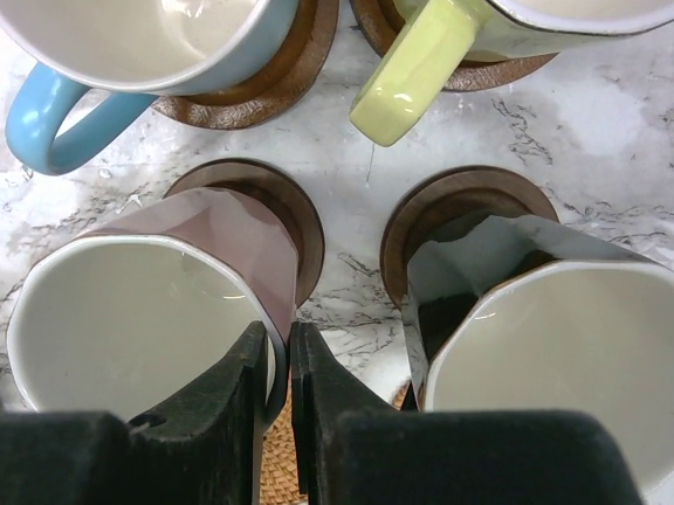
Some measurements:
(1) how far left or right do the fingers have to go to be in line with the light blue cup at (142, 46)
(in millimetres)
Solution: Left by 51 mm.
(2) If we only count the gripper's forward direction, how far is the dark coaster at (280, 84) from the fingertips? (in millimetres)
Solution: 119 mm.
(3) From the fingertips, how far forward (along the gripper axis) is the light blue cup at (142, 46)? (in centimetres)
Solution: 9.4 cm.
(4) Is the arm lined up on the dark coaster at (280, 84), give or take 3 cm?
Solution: Yes.
